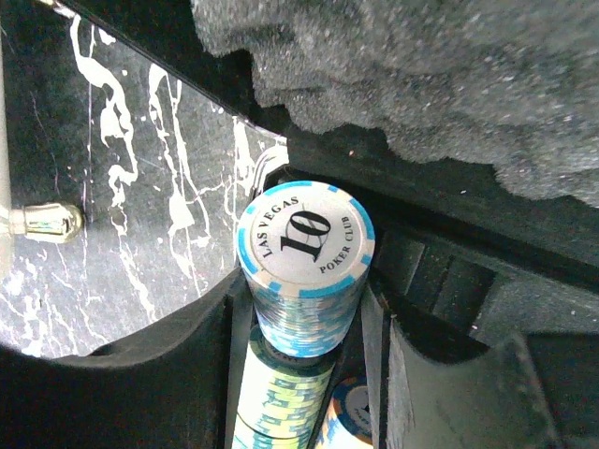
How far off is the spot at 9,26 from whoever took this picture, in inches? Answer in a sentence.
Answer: The distance from the camera to the spot at 9,26 is 9.3 in.
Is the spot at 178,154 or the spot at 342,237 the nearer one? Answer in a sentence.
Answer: Of the two, the spot at 178,154 and the spot at 342,237, the one nearest the camera is the spot at 342,237.
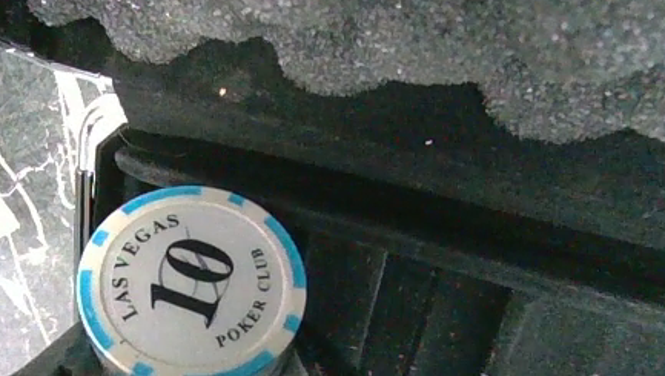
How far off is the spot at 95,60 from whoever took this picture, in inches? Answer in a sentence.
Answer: The distance from the camera to the spot at 95,60 is 5.0 in.
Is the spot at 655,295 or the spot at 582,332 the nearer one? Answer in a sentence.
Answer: Of the two, the spot at 655,295 and the spot at 582,332, the one nearest the camera is the spot at 655,295.
